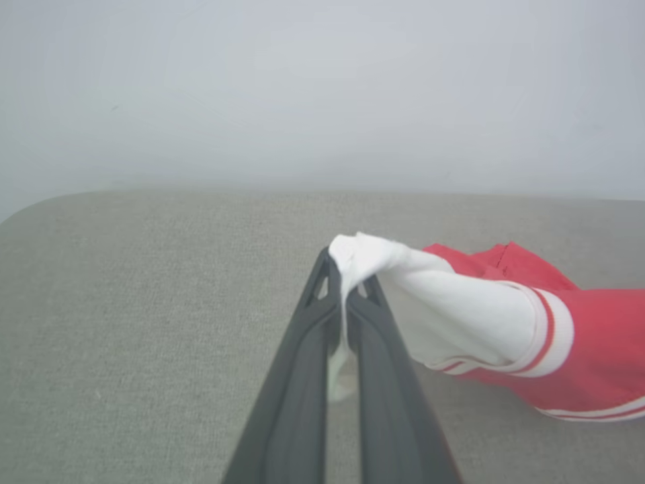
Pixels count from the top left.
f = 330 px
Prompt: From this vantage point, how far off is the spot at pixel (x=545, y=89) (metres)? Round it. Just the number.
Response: 0.53

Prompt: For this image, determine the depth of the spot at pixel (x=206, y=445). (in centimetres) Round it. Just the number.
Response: 23

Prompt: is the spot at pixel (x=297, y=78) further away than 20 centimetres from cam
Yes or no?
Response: Yes.

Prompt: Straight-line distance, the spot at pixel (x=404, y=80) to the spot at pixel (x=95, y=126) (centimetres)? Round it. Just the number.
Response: 50

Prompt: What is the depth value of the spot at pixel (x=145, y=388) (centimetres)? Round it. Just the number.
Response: 26

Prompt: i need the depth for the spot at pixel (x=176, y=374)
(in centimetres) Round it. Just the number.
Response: 27

